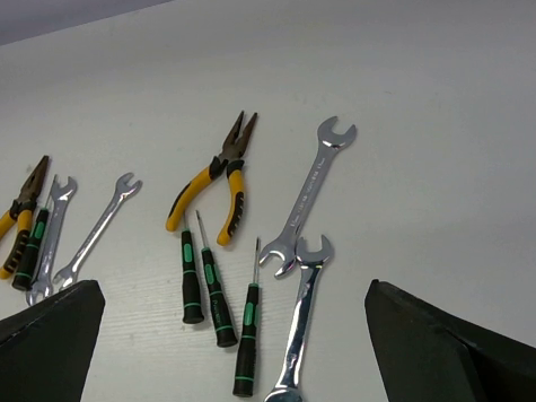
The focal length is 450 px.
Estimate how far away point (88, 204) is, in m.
0.504
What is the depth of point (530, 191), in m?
0.378
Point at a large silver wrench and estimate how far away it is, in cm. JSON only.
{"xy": [331, 142], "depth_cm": 45.0}
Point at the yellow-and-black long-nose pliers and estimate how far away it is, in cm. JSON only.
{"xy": [20, 213], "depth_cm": 50.8}
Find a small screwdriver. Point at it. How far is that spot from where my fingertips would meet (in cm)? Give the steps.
Where the fingertips would meet: pixel (231, 291), depth ≈ 14.9 cm
Small screwdriver: pixel (243, 387), depth ≈ 35.9 cm
Forward = object depth - fingertip depth = 35.9 - 14.9 = 21.0 cm
Right of the fingertips ≈ 1.0 cm
Down from the fingertips ≈ 10.8 cm
Distance = √(forward² + right² + down²) = √(21.0² + 1.0² + 10.8²) = 23.6 cm
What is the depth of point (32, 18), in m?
0.681
